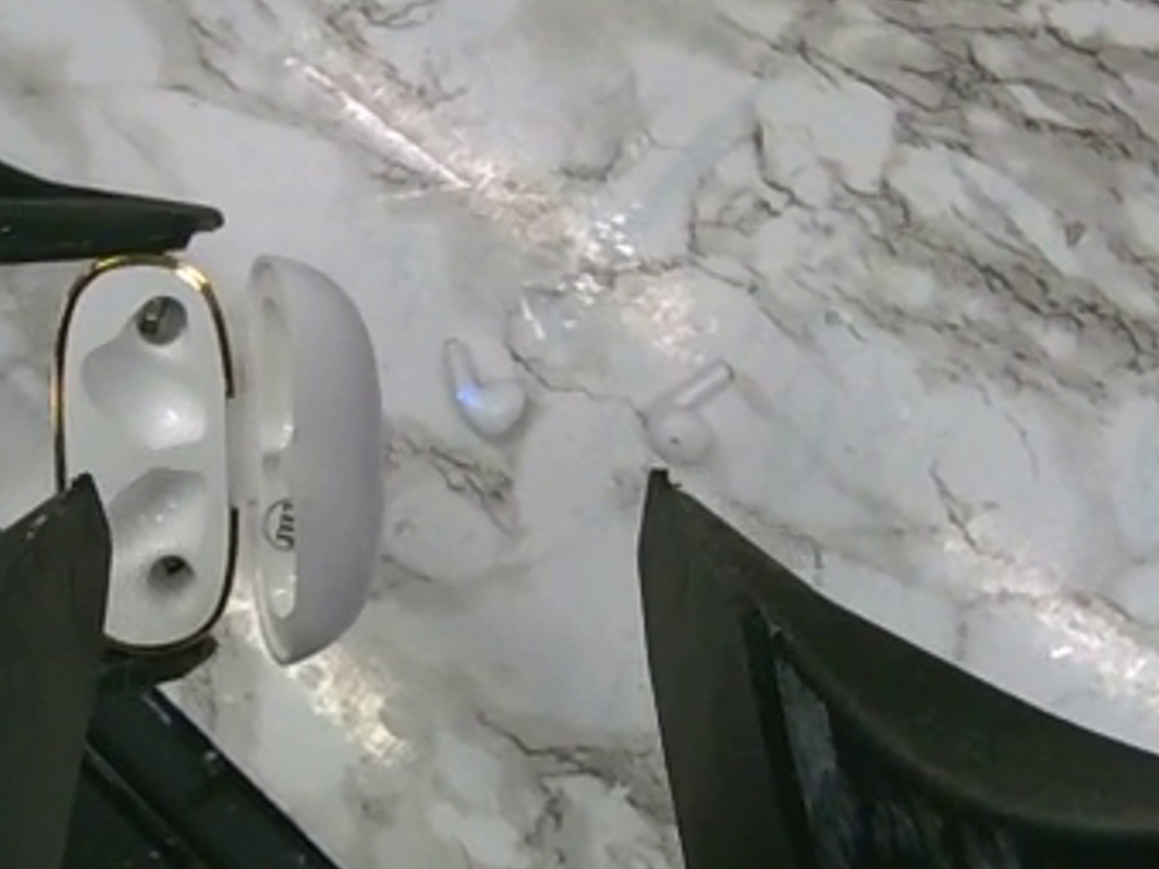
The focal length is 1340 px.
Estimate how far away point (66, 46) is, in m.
0.446
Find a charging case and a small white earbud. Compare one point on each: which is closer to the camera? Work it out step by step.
Charging case: at (223, 424), depth ≈ 17.7 cm
Small white earbud: at (495, 403), depth ≈ 39.2 cm
Depths: 17.7 < 39.2
Closer to the camera: charging case
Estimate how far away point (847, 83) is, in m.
0.393
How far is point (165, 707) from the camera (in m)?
0.407
